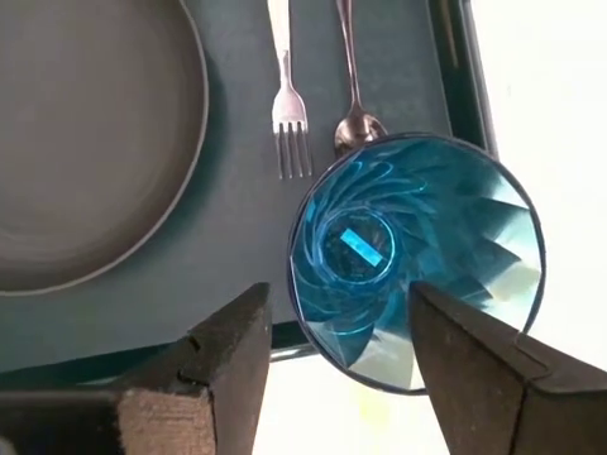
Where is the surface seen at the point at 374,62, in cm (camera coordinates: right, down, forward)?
(5.2, -12.1, 30.2)

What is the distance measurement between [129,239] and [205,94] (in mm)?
110

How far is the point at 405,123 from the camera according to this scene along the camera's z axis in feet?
0.994

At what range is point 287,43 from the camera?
0.300 m

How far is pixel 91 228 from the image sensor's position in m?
0.299

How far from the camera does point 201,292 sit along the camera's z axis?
30.3cm

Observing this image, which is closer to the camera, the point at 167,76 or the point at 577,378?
the point at 577,378

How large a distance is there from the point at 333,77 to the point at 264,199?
0.335 feet

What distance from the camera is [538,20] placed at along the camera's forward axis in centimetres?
30.2

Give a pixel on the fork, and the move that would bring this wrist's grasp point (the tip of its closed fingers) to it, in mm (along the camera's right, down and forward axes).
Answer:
(288,108), offset (-21, -106, 192)

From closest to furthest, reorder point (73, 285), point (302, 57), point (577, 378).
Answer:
point (577, 378), point (73, 285), point (302, 57)

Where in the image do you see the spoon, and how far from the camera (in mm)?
[354,87], 300 mm

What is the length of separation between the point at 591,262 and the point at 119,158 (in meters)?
0.358

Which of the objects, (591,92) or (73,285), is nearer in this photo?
(73,285)

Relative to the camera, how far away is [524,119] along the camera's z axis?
0.999 ft

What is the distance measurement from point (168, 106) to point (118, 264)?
0.121 meters

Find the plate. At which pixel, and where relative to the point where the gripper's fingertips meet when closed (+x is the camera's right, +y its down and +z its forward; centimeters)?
(38, 127), offset (-20.5, -9.2, 19.1)

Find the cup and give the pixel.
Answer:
(415, 258)

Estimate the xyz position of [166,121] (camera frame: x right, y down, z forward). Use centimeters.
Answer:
(-10.0, -7.7, 29.9)

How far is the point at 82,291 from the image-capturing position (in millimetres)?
302

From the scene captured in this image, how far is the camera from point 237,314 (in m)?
0.083
